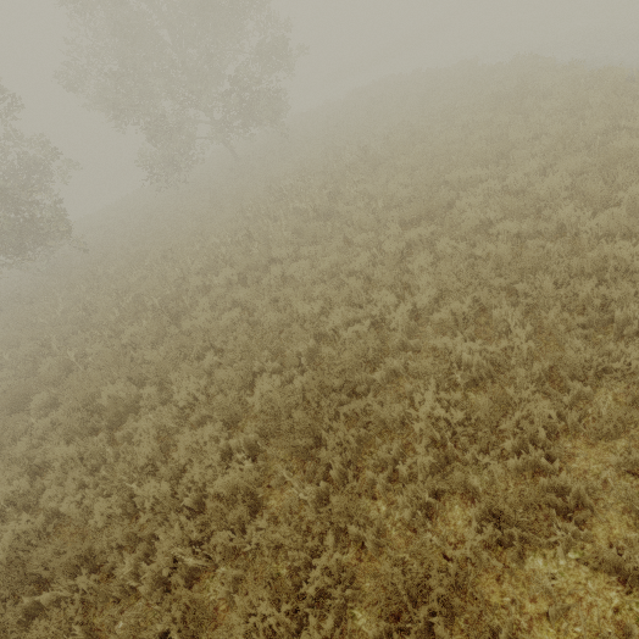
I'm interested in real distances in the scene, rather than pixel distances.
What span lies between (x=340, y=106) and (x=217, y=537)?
27080mm

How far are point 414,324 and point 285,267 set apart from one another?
4567mm

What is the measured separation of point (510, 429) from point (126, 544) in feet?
16.3

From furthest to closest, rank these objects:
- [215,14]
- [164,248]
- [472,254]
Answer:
[215,14] > [164,248] > [472,254]

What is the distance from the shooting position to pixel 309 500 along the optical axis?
4498 mm

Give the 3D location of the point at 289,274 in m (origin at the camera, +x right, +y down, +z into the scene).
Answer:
(-0.68, -1.08, 9.38)

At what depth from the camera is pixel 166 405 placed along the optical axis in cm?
778

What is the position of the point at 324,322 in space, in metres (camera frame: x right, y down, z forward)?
(0.12, 0.04, 7.05)

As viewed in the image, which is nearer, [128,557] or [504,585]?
[504,585]

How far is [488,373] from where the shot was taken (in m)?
4.94

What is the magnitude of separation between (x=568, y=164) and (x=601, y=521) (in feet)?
21.8

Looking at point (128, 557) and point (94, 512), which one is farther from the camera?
point (94, 512)

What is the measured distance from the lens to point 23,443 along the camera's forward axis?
26.8 feet

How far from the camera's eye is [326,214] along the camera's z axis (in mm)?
11726

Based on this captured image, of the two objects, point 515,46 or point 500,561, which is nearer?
point 500,561

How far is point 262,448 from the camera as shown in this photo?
226 inches

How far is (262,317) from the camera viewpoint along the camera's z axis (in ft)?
26.3

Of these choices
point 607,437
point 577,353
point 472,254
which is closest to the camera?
point 607,437

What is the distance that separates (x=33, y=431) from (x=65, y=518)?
357 cm

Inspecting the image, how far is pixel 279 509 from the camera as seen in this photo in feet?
16.2

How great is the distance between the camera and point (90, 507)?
6.18 m

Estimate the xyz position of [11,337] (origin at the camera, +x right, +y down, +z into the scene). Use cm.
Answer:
(-1040, 56, 1414)
